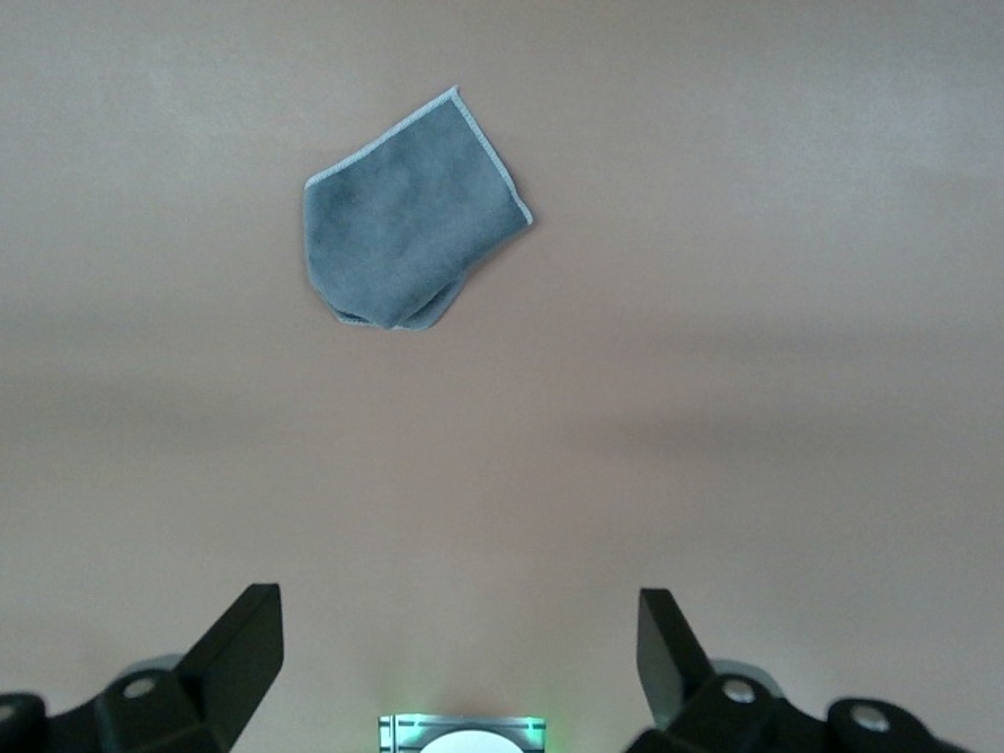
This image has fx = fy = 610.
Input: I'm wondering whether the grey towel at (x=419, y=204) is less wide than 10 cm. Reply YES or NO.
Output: NO.
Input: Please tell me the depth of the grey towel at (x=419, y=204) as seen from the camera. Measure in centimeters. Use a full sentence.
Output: Looking through the camera, the grey towel at (x=419, y=204) is about 53.4 cm away.
